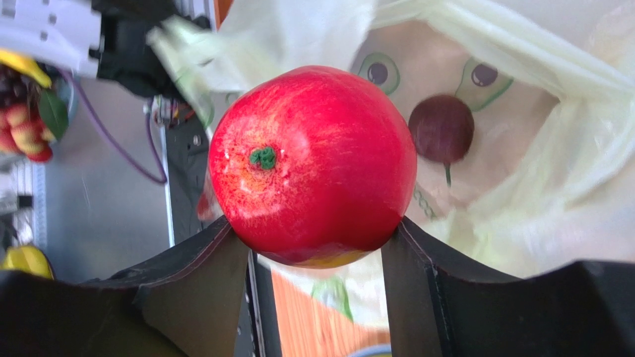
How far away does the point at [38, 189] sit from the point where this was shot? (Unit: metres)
Approximately 0.645 m.
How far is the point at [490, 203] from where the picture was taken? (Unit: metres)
0.295 m or so.
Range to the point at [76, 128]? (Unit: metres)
It's about 0.595 m away.
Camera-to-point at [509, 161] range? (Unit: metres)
Maybe 0.292 m.
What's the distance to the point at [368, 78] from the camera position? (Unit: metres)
That's 0.357 m.
